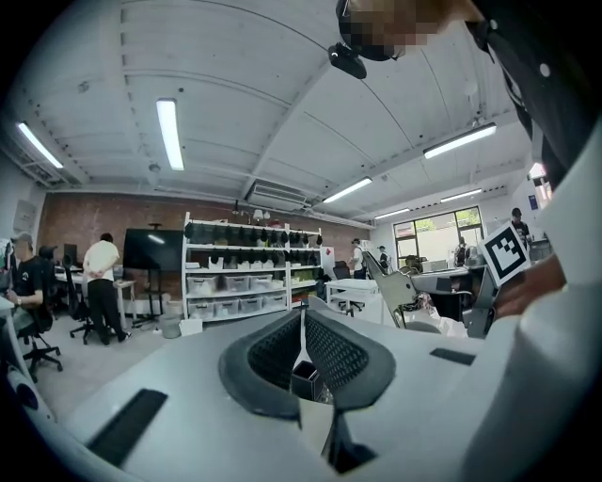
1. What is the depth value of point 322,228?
about 4441 mm
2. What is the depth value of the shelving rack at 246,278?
about 2462 mm
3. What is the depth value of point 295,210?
about 3898 mm
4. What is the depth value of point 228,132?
about 1522 mm
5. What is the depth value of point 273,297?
about 2670 mm
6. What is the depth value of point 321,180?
about 2935 mm
